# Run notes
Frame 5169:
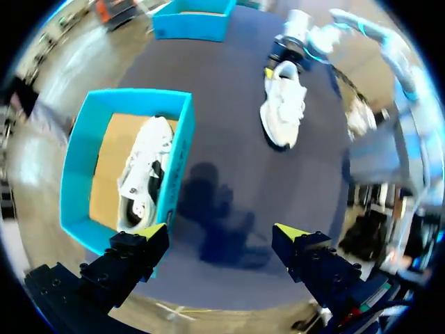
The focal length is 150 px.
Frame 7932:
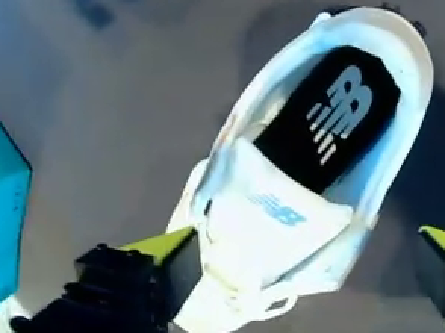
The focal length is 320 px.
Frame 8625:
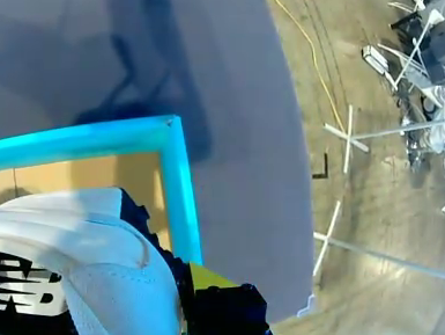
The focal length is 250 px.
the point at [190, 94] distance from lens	33.9 cm
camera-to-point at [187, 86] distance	33.8 cm
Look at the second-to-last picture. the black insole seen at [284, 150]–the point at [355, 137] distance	4.6 cm
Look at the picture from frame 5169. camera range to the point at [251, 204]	38.9 cm
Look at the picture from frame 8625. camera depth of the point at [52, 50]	27.2 cm
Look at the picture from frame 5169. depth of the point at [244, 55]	44.1 cm
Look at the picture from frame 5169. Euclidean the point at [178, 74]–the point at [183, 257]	56.7 cm
